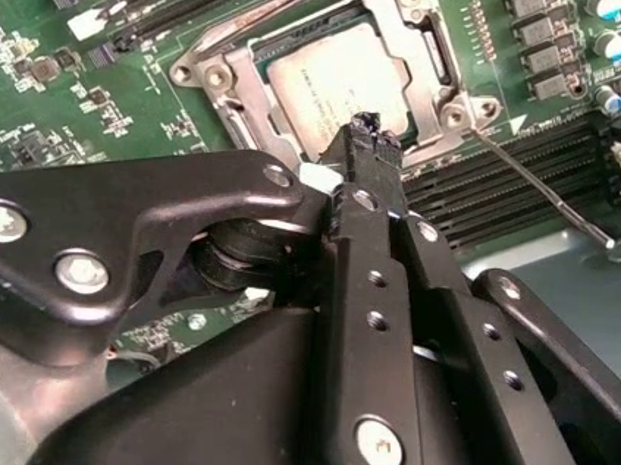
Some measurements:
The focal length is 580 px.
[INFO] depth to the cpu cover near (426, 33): 7.4 inches.
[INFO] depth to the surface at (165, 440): 2.5 inches.
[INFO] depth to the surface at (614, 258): 8.4 inches.
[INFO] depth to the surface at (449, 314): 3.8 inches.
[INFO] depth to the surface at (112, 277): 2.9 inches.
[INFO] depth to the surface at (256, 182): 4.2 inches.
